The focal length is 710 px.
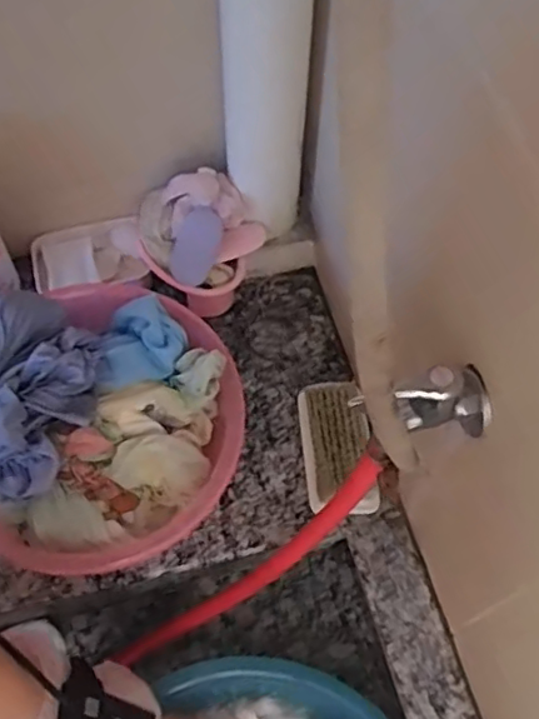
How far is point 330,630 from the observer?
785 mm

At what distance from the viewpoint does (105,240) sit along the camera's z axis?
2.677ft

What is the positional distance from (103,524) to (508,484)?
1.119 ft

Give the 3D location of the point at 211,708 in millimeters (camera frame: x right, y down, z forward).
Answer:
(-55, 337, 657)

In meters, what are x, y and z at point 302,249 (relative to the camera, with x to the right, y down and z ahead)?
(0.034, -0.119, 0.794)

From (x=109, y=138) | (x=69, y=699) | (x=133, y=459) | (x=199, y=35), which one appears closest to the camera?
(x=69, y=699)

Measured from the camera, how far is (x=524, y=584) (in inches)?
23.82

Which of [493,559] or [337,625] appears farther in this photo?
[337,625]

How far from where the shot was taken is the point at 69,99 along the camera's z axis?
2.237ft

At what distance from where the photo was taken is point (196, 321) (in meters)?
0.67

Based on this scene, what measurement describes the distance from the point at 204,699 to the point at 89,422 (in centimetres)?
29.7

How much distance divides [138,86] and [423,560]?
0.53 meters

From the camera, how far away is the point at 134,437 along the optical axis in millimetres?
618

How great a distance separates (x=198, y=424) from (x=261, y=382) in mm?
119

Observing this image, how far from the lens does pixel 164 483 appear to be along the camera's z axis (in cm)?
61.5

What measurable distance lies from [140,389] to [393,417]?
0.29m

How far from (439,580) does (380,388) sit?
335 mm

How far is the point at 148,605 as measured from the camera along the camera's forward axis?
0.79 m

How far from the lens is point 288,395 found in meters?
0.75

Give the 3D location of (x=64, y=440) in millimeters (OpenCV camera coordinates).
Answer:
(-177, 70, 594)

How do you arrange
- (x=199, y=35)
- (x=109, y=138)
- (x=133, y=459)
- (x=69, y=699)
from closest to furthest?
(x=69, y=699), (x=133, y=459), (x=199, y=35), (x=109, y=138)

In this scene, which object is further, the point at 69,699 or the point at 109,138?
the point at 109,138
